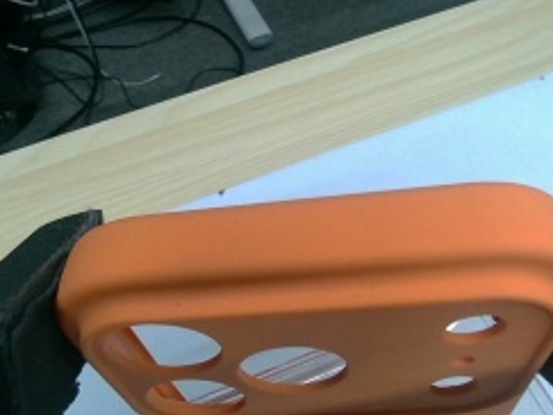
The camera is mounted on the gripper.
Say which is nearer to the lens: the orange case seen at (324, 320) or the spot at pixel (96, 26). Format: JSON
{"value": "orange case seen at (324, 320)"}
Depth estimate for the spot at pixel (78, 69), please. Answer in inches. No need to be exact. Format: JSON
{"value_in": 54}
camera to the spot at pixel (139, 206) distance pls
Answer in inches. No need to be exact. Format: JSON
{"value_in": 11}
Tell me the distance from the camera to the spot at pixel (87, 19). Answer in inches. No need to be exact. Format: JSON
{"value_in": 58}
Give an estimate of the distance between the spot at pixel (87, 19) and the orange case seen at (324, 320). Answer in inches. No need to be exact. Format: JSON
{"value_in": 65}
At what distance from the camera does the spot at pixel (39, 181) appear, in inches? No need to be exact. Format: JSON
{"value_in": 12}
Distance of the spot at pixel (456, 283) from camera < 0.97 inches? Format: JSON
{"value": false}
